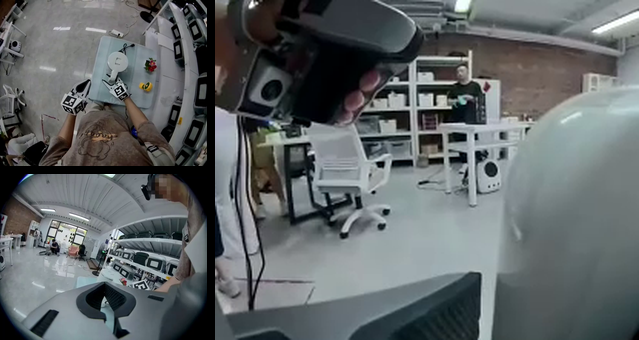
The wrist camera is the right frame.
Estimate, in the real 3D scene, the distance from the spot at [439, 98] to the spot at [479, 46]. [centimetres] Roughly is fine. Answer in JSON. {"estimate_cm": 145}
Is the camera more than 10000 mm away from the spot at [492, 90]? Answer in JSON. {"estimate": false}
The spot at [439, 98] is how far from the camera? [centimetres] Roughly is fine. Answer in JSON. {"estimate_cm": 422}
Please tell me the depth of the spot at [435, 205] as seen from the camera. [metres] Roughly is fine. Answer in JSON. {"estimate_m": 2.40}
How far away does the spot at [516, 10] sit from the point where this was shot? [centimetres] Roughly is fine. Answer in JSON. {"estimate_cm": 355}
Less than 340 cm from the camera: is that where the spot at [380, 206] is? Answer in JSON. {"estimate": true}
